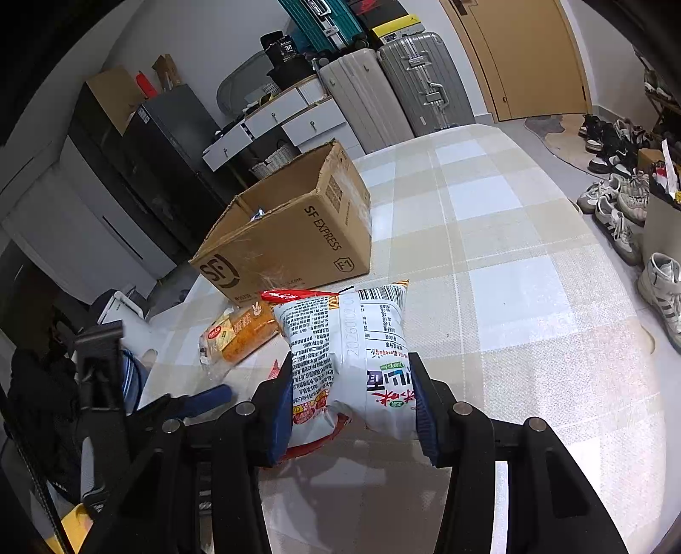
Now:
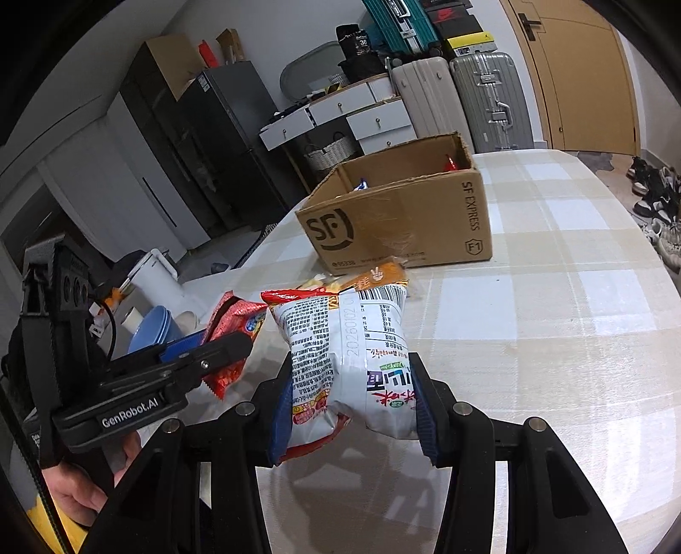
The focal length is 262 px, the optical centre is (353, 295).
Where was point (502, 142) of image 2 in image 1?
[440, 123]
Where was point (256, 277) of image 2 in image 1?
[194, 312]
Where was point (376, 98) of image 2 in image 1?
[308, 101]
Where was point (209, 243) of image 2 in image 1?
[176, 269]
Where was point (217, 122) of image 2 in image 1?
[162, 151]
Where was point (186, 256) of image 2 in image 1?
[157, 286]
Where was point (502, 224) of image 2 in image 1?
[392, 227]
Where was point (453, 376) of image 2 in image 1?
hidden
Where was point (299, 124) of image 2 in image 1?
[238, 140]
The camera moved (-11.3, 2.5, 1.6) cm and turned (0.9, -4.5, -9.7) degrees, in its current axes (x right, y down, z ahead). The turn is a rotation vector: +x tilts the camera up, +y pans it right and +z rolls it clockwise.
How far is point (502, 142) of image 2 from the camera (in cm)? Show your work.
Same point in image 1: (440, 123)
Lens distortion: too large to triangulate
Depth ≈ 112.5 cm
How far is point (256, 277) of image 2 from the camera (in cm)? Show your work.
Same point in image 1: (194, 312)
Lens distortion: too large to triangulate
Depth ≈ 46.8 cm
